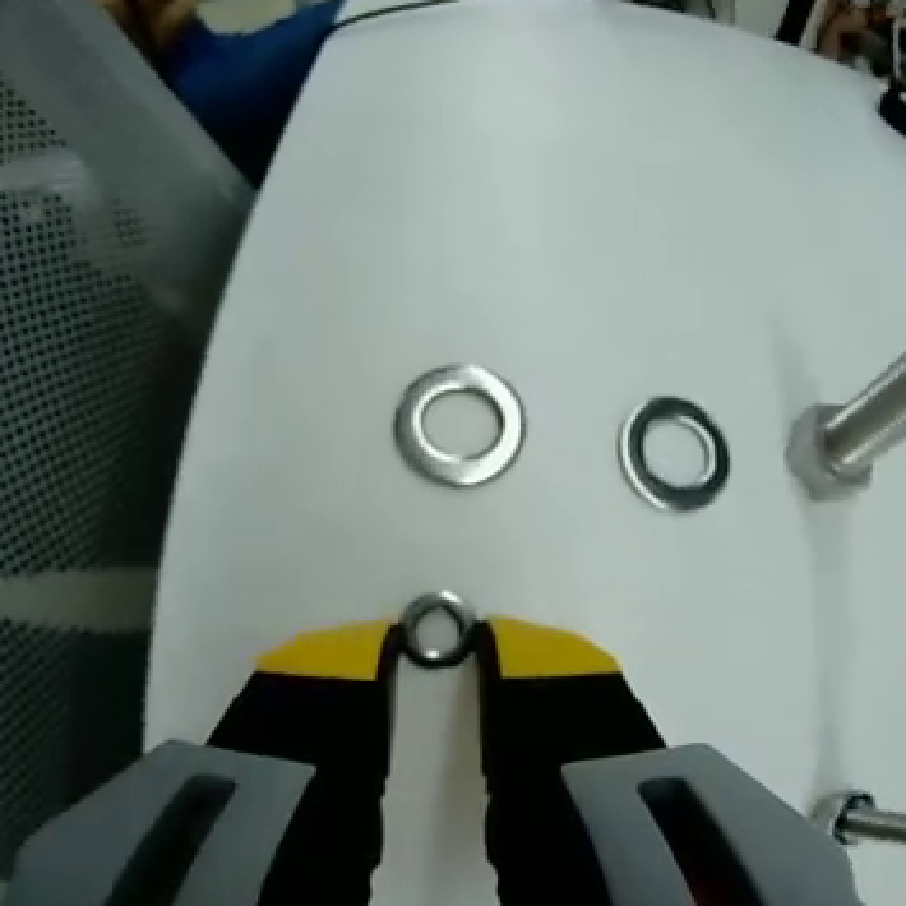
Operator: If someone looks at a mirrored copy of this photo, which side, right or left, should they search for the large bolt near (838, 440)?
Robot: left
Operator: If air were blown at the large bolt near (838, 440) from the outside inward toward the photo's middle, which way would the large bolt near (838, 440) be pushed, left or right?
Robot: left
